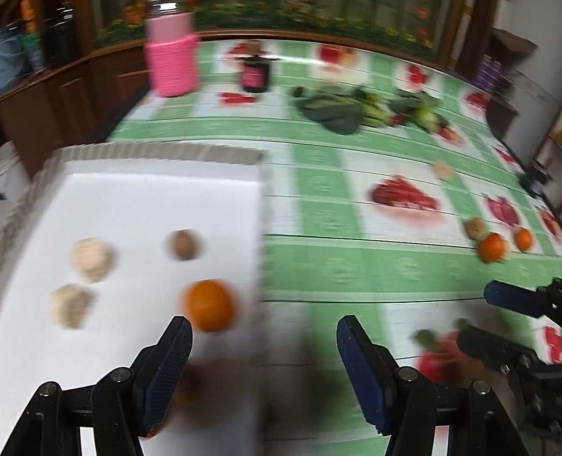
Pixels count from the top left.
**Question:** Estimate how far from the lens the white tray at (136,190) is. Roughly is fine. Tell me briefly.
**Answer:** The depth of the white tray at (136,190) is 23 centimeters.

**Question:** Depth reading at the orange at (209,305)? Roughly is fine. Tell me briefly.
**Answer:** Looking through the camera, the orange at (209,305) is about 14 centimeters away.

**Question:** How far away from the viewer does the brown fruit at (185,244) sit? Roughly is fine. Tell me briefly.
**Answer:** The camera sees the brown fruit at (185,244) at a depth of 18 centimeters.

**Question:** Can you tell how far the point at (311,378) is from the camera? Roughly is fine. Tell me briefly.
**Answer:** The estimated depth of the point at (311,378) from the camera is 15 centimeters.

**Question:** Does the point at (381,292) lie beyond 10 centimeters of the camera? Yes or no?
**Answer:** yes

